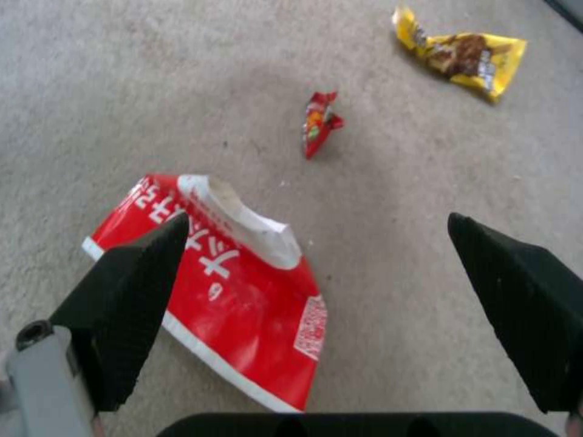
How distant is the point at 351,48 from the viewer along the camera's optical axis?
1.373 ft

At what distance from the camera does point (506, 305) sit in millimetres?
90

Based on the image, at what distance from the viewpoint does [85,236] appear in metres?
0.22

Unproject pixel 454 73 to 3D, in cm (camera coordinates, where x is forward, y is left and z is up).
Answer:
(44.8, -24.8, 16.8)

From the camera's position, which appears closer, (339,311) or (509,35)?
(339,311)

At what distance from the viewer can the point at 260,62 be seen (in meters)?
0.35

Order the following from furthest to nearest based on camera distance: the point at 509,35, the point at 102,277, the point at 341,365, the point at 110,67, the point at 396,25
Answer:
1. the point at 509,35
2. the point at 396,25
3. the point at 110,67
4. the point at 341,365
5. the point at 102,277

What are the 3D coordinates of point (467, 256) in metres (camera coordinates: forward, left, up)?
(0.109, -0.065, -0.010)

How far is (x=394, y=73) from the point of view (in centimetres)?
42.4

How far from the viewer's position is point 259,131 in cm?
30.6

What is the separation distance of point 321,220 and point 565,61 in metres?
0.71

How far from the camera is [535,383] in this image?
79 millimetres

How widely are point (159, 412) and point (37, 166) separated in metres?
0.17

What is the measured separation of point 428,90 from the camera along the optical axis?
430mm

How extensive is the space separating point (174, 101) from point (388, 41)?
0.34 meters

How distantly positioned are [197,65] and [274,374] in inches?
10.13

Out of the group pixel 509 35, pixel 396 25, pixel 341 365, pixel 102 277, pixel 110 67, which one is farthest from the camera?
pixel 509 35

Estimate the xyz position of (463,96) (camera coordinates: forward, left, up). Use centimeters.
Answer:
(45.1, -26.3, 14.2)

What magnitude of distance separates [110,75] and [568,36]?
0.97 meters

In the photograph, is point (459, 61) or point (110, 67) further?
point (459, 61)

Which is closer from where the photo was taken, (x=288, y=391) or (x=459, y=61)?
(x=288, y=391)

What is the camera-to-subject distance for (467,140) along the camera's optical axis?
405 millimetres

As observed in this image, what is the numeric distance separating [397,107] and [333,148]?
126mm
